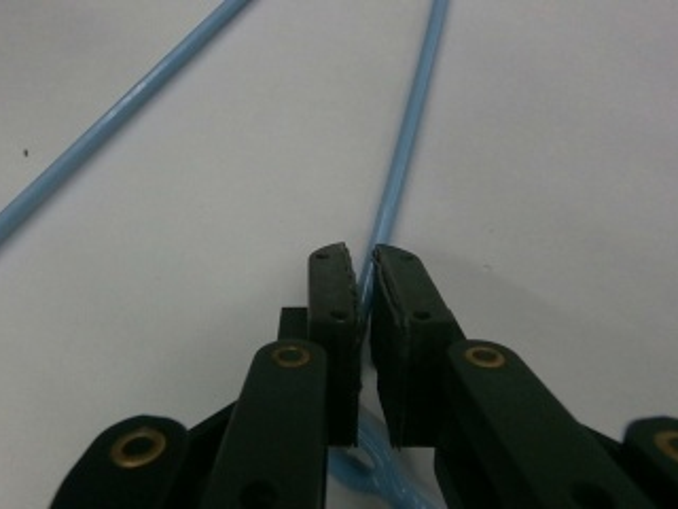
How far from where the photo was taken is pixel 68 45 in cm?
14.4

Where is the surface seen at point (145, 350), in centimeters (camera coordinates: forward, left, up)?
(11.1, 4.8, -2.4)

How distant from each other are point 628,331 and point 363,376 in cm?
6.2

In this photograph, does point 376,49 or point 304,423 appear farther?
point 376,49

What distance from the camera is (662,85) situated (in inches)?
4.95

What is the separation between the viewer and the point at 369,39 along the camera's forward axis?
0.449ft

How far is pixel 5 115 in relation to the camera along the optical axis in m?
0.137

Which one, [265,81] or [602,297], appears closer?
[602,297]

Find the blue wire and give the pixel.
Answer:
[403,136]

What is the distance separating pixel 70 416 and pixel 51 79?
0.103 m

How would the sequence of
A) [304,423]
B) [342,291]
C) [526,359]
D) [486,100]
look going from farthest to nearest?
1. [486,100]
2. [526,359]
3. [342,291]
4. [304,423]

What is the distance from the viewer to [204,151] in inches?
5.06

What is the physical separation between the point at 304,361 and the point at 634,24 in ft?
0.451

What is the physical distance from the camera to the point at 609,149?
12.1cm

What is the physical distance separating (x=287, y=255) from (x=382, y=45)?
0.228 ft

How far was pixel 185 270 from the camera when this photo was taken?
0.117m

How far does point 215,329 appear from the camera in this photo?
112 millimetres

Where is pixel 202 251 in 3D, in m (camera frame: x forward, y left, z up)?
(0.119, 0.036, 0.001)
